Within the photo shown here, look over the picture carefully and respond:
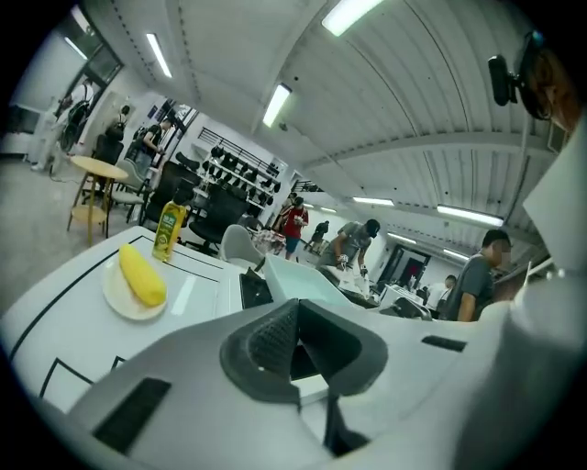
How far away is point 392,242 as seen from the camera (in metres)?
4.418

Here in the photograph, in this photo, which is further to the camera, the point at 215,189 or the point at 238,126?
the point at 238,126

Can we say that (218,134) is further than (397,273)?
Yes

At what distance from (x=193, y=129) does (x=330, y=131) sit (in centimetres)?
707.2

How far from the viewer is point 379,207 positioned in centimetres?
372.6

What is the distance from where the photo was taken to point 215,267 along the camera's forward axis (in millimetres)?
356

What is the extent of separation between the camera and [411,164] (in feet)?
5.876

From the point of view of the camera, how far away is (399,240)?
434.9 centimetres

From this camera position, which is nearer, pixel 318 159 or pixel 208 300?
pixel 208 300

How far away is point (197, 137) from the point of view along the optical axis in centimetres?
529.3

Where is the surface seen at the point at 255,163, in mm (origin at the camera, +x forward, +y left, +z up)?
(6437, 2048, 3495)

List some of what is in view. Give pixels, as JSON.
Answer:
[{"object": "pan", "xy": [302, 281]}]

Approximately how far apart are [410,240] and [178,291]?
5529 mm

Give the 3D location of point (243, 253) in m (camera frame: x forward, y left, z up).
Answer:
(1.122, 0.444, -0.178)

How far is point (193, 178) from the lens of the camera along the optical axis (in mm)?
1452

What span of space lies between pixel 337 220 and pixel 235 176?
3437mm

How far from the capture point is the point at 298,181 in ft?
17.731

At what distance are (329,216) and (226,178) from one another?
11.488 ft
